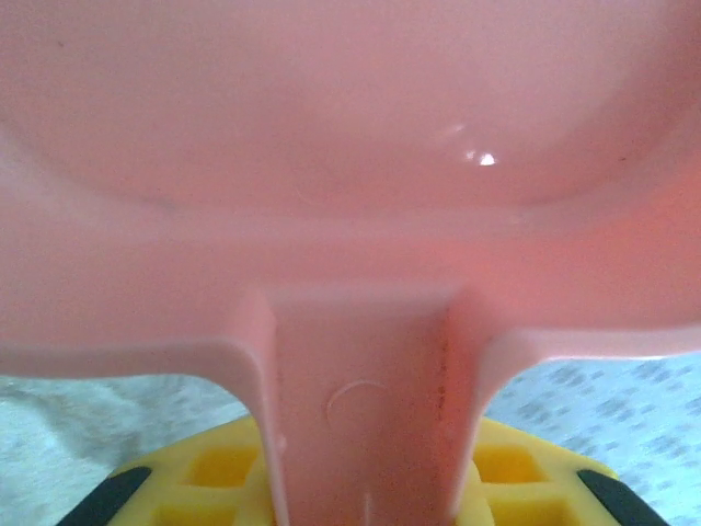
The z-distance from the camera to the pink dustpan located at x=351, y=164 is 7 cm.
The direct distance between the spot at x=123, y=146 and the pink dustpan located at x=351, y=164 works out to 4 cm.
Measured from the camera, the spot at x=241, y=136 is 7 cm away.
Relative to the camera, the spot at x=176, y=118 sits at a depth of 7 cm.
